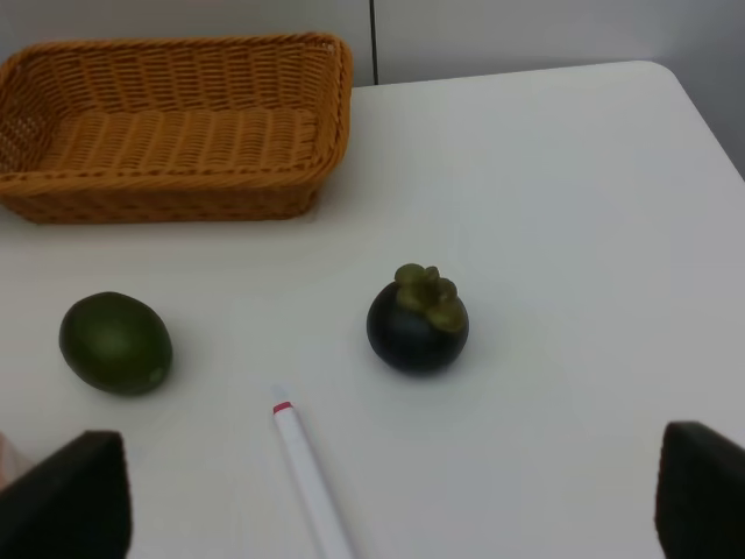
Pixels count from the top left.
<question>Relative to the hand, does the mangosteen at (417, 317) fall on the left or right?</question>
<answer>right</answer>
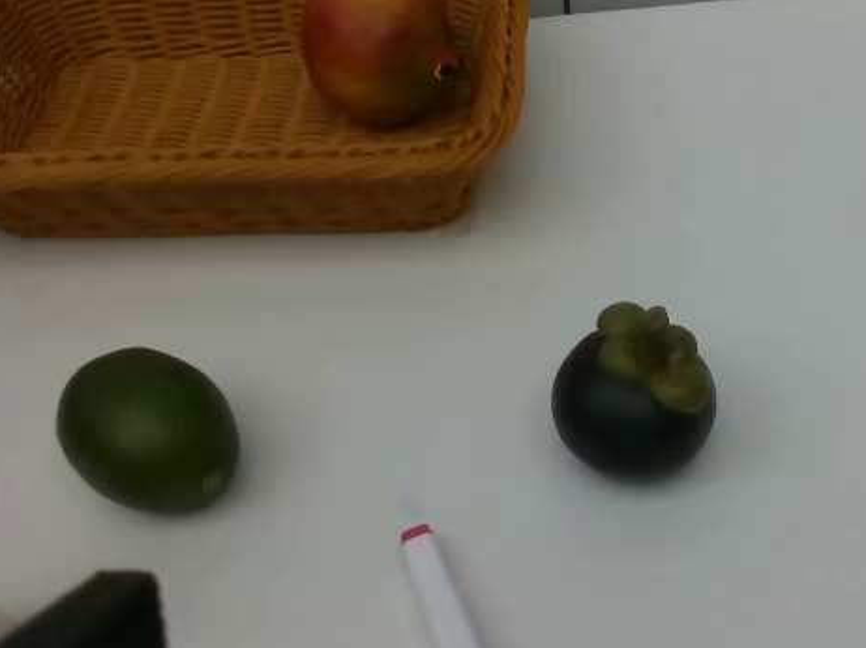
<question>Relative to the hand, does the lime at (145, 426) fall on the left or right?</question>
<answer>left</answer>
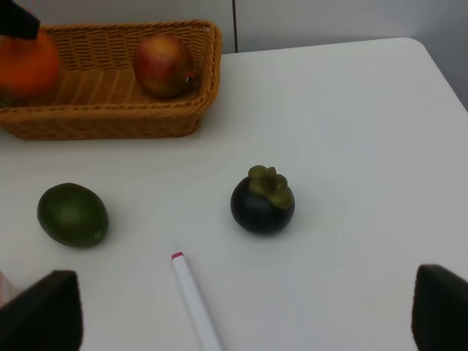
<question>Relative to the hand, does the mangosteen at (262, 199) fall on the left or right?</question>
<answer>right</answer>
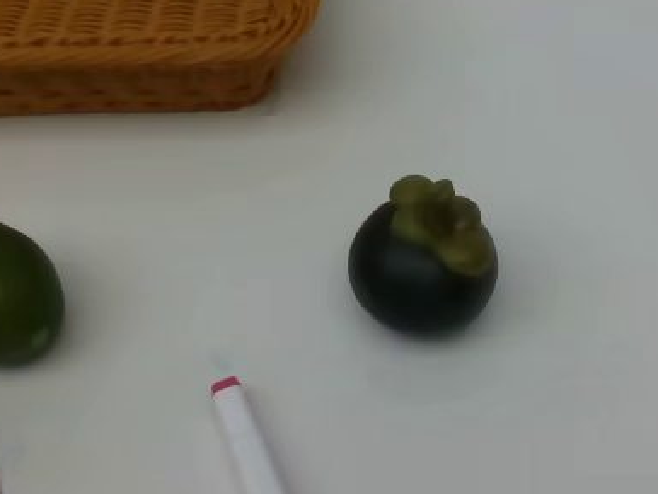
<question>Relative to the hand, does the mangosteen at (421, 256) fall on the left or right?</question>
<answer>right</answer>
